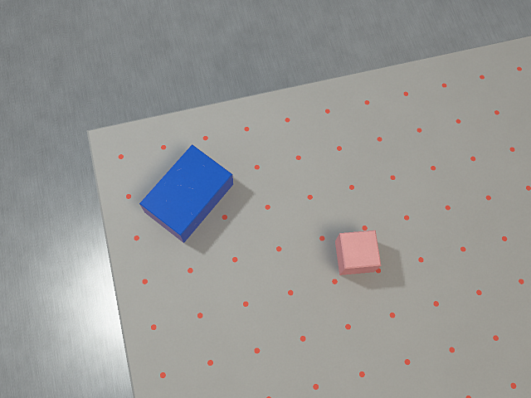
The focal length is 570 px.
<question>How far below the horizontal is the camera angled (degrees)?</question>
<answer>72</answer>
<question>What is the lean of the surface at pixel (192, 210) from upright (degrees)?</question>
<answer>90</answer>
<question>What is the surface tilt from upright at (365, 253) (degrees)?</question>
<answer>90</answer>
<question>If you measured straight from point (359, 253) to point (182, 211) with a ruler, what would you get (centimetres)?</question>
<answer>15.6</answer>
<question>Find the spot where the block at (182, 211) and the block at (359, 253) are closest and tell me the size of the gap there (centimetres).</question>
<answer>10.8</answer>
